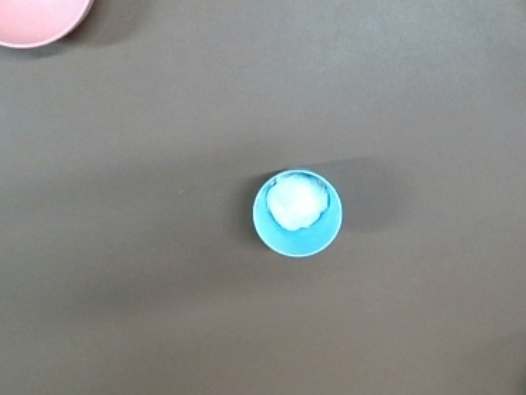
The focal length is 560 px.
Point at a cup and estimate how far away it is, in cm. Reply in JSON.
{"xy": [293, 242], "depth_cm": 54.0}
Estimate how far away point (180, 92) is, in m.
0.529
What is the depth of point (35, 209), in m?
0.557
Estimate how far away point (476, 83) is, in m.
0.528
